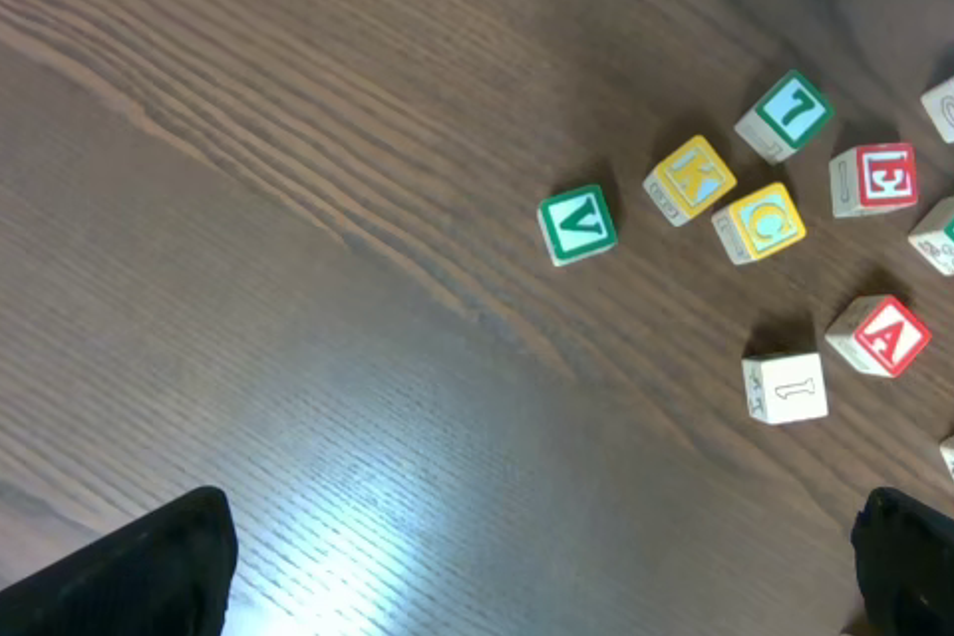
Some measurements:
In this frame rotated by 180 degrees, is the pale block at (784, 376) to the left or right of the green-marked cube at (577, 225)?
left
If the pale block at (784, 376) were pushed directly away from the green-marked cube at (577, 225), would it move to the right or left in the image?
right
